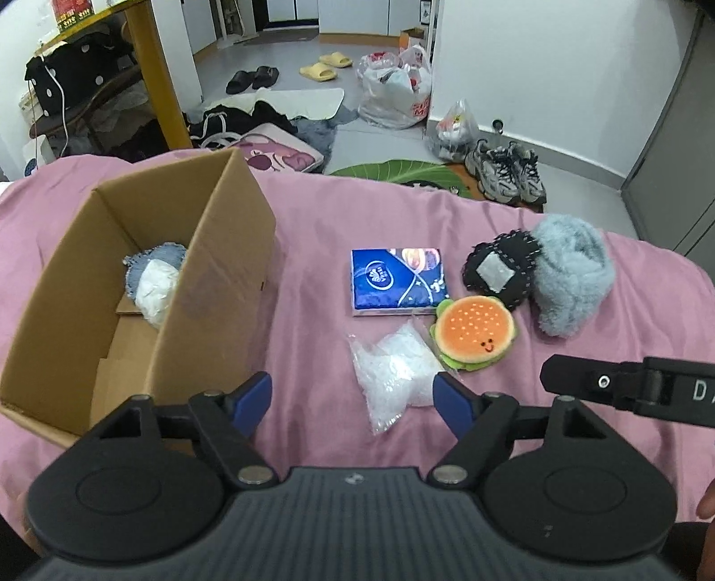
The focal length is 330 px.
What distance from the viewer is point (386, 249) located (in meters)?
0.255

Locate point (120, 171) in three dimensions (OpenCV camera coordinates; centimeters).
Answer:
(-30.8, -16.9, 34.0)

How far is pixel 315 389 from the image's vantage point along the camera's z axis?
8.61 inches

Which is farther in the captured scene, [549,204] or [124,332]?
[549,204]

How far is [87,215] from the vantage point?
0.207m

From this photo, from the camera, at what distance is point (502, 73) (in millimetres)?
855

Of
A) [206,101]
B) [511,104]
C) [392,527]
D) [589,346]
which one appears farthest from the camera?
[206,101]

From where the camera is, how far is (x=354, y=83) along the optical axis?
1364 millimetres

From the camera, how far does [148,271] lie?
8.37 inches

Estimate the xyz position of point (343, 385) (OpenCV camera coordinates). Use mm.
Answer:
(-5, 58, 219)

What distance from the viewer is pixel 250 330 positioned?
0.666 feet

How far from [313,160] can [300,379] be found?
887 mm

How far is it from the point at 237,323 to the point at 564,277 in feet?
0.725

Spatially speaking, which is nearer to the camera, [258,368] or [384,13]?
[258,368]

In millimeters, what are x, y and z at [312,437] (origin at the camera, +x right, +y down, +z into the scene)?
(-25, 88, 200)

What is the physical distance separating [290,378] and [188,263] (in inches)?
4.44

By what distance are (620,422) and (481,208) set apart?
0.765 feet

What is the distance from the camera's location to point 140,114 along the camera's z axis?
3.428ft

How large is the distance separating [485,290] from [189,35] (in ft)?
8.799

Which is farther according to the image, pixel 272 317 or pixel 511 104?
pixel 511 104

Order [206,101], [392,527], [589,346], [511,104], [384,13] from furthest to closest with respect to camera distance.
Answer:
[384,13]
[206,101]
[511,104]
[589,346]
[392,527]

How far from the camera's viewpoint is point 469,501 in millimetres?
51

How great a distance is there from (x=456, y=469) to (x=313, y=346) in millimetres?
181
